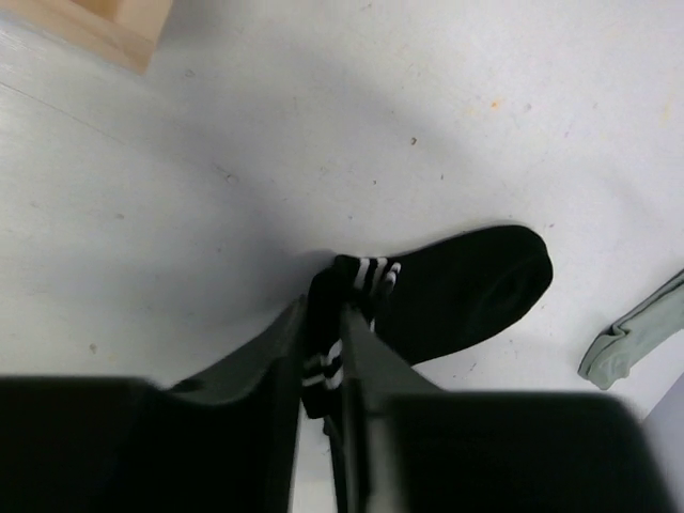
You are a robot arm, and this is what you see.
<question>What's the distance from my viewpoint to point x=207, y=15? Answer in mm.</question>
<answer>116mm</answer>
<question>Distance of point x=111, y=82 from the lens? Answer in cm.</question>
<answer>11.3cm</answer>
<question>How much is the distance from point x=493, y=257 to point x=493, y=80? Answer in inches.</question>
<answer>3.4in</answer>
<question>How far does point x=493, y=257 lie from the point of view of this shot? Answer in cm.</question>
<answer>21.8cm</answer>
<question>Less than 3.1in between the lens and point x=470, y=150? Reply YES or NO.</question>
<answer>NO</answer>
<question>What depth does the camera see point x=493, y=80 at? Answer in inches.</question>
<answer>6.8in</answer>
